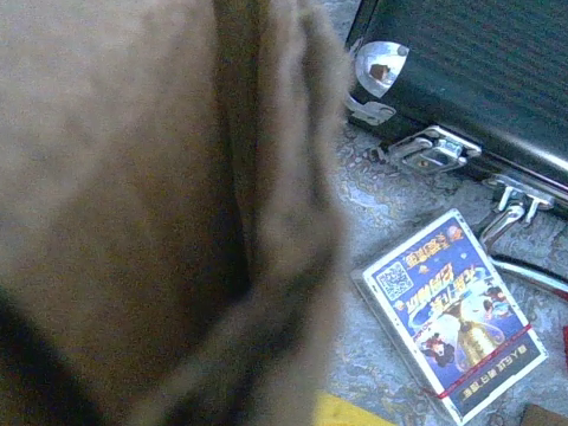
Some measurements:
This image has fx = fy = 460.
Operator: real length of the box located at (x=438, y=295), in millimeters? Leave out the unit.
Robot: 88
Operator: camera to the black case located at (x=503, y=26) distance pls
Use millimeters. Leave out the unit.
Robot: 181
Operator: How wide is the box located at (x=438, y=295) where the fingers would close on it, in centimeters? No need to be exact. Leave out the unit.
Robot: 6
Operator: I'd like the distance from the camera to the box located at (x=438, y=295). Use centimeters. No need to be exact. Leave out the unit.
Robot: 22
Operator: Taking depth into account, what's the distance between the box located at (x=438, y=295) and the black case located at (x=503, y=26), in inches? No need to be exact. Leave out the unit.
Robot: 5
